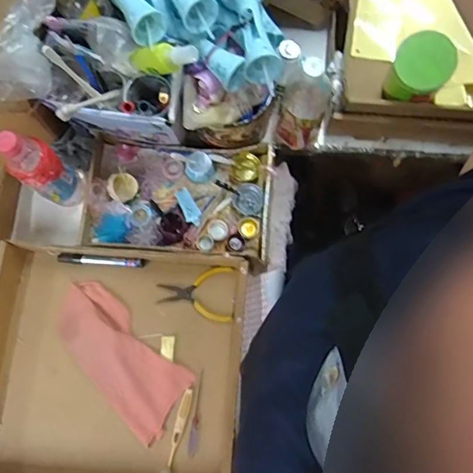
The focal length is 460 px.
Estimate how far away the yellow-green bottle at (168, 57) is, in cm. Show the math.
Opposite edges: (130, 58), (198, 58)
Physical span ≈ 8.9 cm
Apparent span = 198 - 130 = 68 px
Depth = focal length × physical span / apparent span = 460 × 8.9 / 68 = 60.2 cm
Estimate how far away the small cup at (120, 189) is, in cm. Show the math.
Opposite edges: (106, 187), (138, 187)
Physical span ≈ 5.3 cm
Apparent span = 138 - 106 = 32 px
Depth = focal length × physical span / apparent span = 460 × 5.3 / 32 = 76.2 cm
